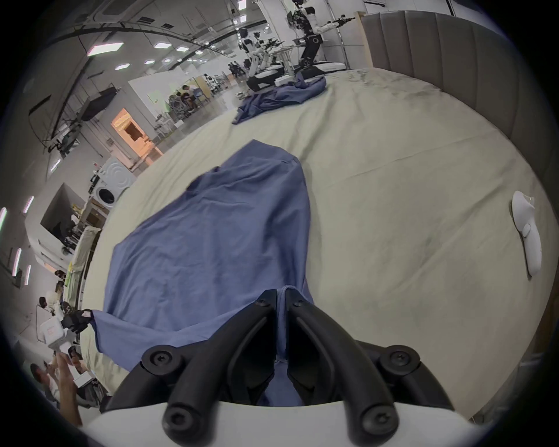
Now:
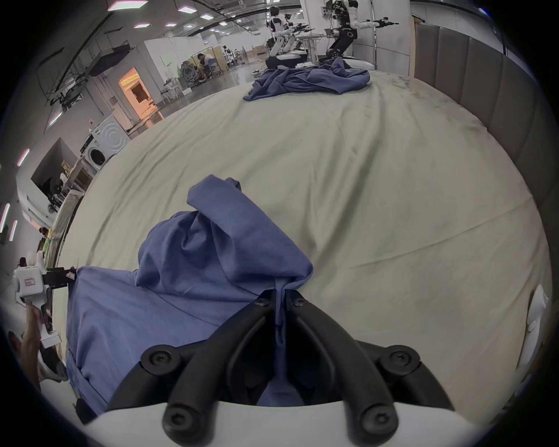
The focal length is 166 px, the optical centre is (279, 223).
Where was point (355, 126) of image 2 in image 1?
[308, 125]
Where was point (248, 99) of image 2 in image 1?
[235, 123]
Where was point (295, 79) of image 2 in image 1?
[267, 100]
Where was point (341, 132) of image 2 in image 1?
[297, 132]
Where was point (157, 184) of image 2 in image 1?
[179, 193]
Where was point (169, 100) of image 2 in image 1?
[164, 135]
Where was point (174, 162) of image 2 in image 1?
[189, 177]
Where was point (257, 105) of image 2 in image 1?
[243, 126]
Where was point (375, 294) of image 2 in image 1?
[316, 210]
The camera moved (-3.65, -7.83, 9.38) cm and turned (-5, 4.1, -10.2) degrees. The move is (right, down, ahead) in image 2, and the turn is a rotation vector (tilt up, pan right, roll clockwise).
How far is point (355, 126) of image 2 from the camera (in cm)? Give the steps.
Same point in image 1: (308, 125)
Lens distortion: too large to triangulate
Estimated depth ≈ 20.4 cm
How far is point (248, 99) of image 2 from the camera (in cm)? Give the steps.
Same point in image 1: (235, 123)
Lens distortion: too large to triangulate
Estimated depth ≈ 35.0 cm
